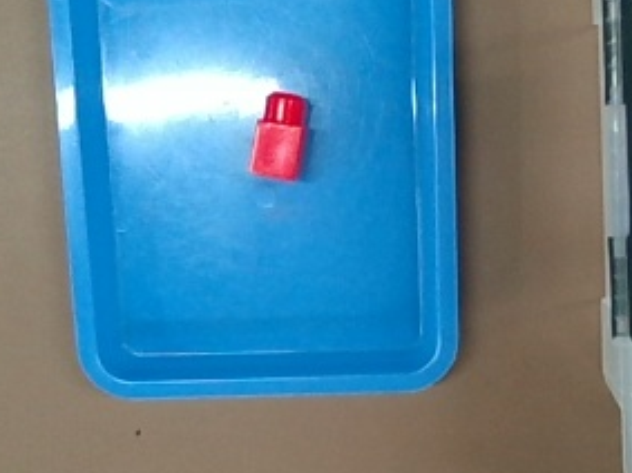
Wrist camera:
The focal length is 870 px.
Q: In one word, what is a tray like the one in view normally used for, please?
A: Holding
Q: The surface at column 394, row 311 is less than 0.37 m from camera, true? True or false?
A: false
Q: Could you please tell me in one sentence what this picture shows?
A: It shows a small red plastic object lying in a shallow blue tray on a brown surface.
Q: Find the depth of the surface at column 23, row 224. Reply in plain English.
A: Close to 0.632 m.
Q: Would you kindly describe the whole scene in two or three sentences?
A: A blue tray with raised edges and rounded corners rests on a plain brown surface, with a small red block-like piece inside it. Bright light reflects off the tray near the red piece. Part of a pale, translucent object with dark sections is visible along the right edge of the photo.
